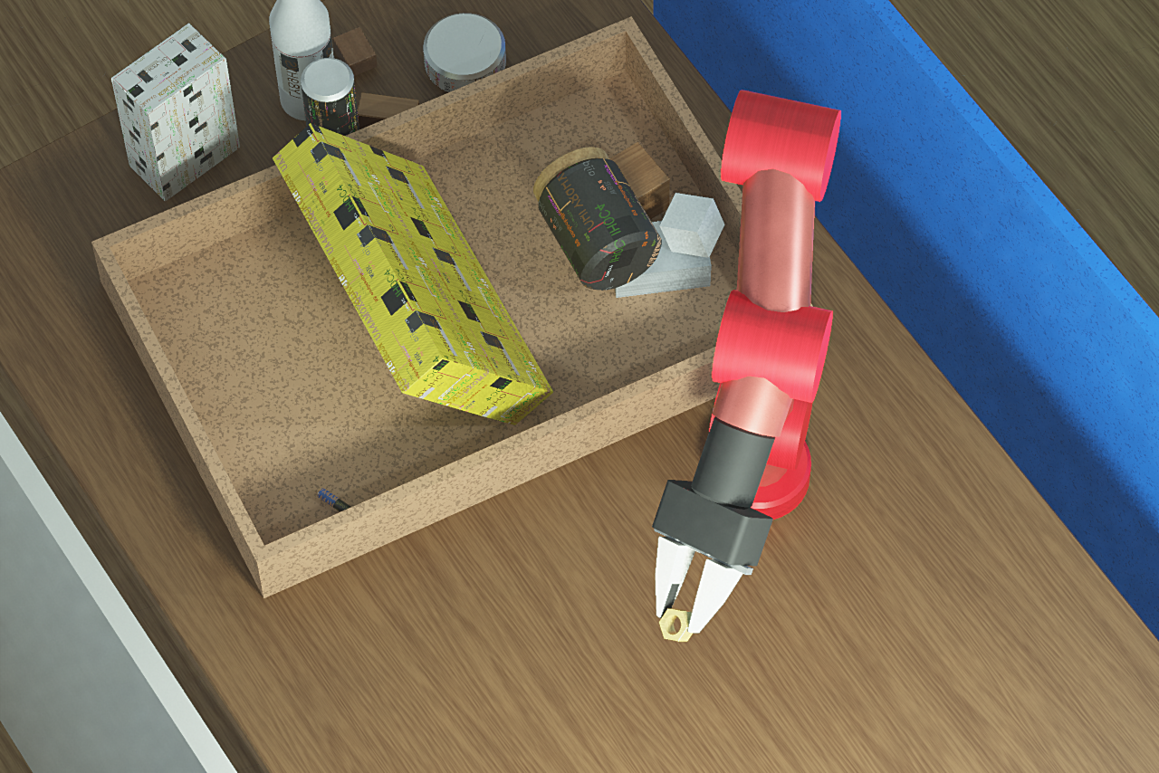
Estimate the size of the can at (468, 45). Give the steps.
True span: about 8.6 cm
Opposite edges: (425, 64), (501, 32)
Span in pixels = sqrt((501 - 425)^2 + (64 - 32)^2) = 82 px
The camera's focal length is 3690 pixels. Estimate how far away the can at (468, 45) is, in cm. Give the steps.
Distance from the camera = focal length * true span / span in pixels = 3690 * 8.6 / 82 = 387.0 cm
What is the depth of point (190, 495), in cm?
359.6
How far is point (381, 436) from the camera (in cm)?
362.4
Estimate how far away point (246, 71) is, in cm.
384.6
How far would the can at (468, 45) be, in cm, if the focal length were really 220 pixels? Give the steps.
Distance from the camera = focal length * true span / span in pixels = 220 * 8.6 / 82 = 23.1 cm
